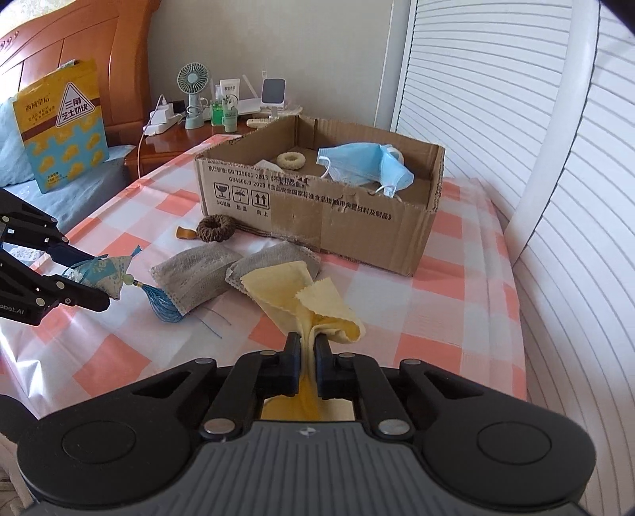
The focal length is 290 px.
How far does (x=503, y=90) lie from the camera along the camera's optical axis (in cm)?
36.3

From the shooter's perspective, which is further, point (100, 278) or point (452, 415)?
point (100, 278)

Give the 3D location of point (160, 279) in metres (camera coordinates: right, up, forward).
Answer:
(-0.131, -0.006, 0.243)

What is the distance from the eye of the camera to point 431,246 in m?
0.317

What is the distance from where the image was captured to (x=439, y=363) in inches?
8.20

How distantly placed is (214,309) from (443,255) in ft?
0.806

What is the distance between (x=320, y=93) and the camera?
0.914m

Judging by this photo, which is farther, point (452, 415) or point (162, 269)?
point (162, 269)

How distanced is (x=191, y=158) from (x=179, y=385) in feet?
1.601

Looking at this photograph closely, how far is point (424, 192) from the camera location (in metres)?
0.392

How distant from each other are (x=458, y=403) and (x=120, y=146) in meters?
1.030

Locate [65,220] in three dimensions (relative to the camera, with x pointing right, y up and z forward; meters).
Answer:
(-0.530, 0.115, 0.482)

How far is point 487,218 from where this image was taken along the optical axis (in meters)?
0.385

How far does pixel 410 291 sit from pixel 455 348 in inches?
2.80

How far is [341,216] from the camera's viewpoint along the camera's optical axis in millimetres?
262

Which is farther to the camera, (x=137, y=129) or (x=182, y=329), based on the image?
(x=137, y=129)

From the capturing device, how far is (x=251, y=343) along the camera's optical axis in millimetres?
220
